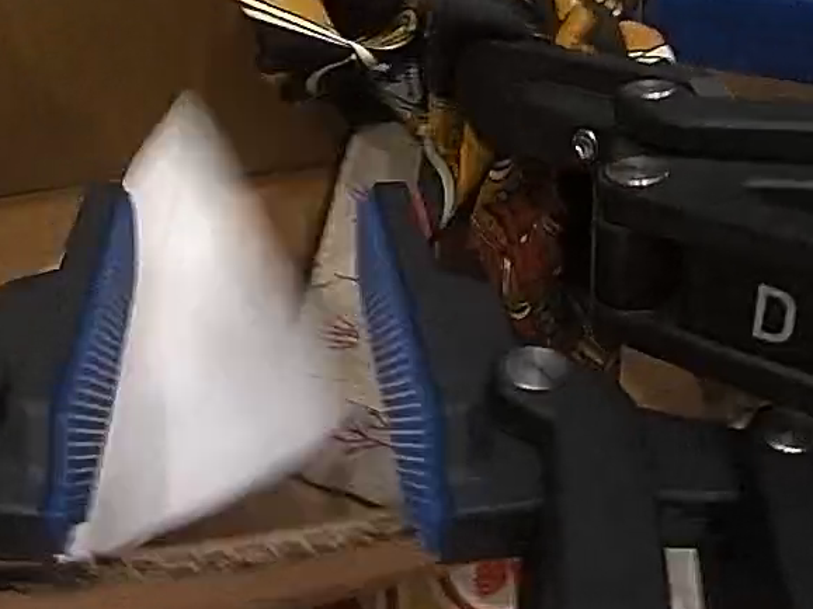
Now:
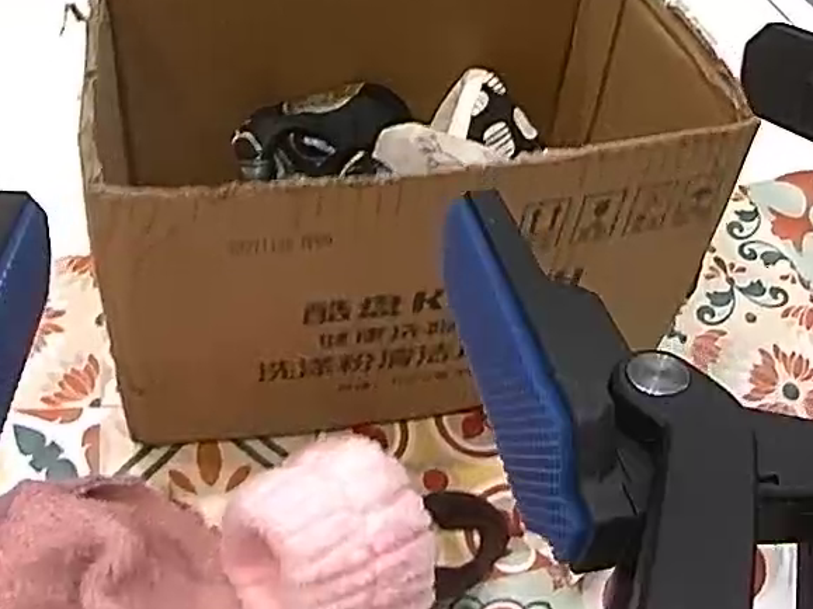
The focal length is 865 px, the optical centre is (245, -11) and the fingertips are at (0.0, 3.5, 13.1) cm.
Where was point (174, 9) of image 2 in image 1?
out of view
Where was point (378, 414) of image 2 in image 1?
[351, 577]
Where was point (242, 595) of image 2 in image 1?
out of view
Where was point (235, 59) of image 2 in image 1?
out of view
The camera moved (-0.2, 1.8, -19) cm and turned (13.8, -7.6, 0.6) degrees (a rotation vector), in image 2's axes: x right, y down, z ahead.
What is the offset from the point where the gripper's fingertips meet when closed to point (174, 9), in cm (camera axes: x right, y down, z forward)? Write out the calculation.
Match in image 1: out of view, so can't triangulate
Depth by eye ~ 38.1 cm
Right of the camera = (x - centre x) * depth / focal length = (174 - 245) * 38.1 / 865 = -3.1 cm
Down from the camera = (y - centre y) * depth / focal length = (9 - (-11)) * 38.1 / 865 = 0.9 cm
From the fingertips = (right, down, depth) - fingertips = (-3.1, 0.9, 38.1) - (0.0, 3.5, 13.1) = (-3.1, -2.6, 25.0) cm
Between the fingers? no
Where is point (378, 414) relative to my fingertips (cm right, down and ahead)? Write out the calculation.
Match in image 1: (351, 577)
Lens distortion: too large to triangulate
Depth by eye ~ 32.4 cm
Right of the camera ~ 5.5 cm
Down from the camera ~ 17.6 cm
From the fingertips = (right, down, depth) - fingertips = (5.5, 17.6, 32.4) - (0.0, 3.5, 13.1) = (5.5, 14.1, 19.3) cm
Between the fingers? no
